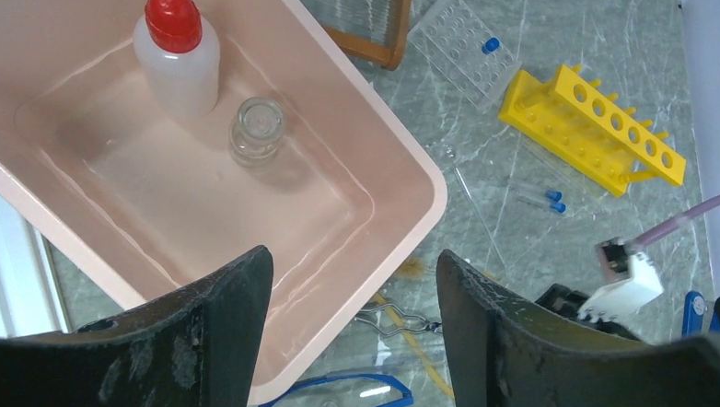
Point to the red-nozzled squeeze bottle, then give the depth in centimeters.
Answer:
(176, 69), 28.7 centimeters

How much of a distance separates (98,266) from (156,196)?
0.155 m

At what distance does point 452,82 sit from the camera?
19.58 inches

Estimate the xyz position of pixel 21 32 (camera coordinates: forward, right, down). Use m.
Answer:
(0.256, -0.215, -0.108)

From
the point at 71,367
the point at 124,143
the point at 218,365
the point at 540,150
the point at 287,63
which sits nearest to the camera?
the point at 71,367

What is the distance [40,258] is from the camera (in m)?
0.329

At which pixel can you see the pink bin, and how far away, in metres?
(166,195), 0.367 metres

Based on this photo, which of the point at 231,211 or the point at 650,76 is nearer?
the point at 231,211

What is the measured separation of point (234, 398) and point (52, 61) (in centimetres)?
30.9

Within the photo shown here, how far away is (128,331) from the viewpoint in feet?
0.229

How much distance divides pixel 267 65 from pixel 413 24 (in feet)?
0.727

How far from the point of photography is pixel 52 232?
216mm

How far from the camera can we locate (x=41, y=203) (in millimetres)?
217

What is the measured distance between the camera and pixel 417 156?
11.84 inches

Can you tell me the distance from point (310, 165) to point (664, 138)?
1.950ft

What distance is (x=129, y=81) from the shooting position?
36.5 centimetres

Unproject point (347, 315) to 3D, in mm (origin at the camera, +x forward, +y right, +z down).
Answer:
(267, -8, 75)

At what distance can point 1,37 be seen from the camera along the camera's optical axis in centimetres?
24.8

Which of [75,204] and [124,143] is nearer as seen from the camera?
[75,204]

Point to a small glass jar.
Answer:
[256, 131]

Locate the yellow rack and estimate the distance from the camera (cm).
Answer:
(593, 131), 48.2 cm
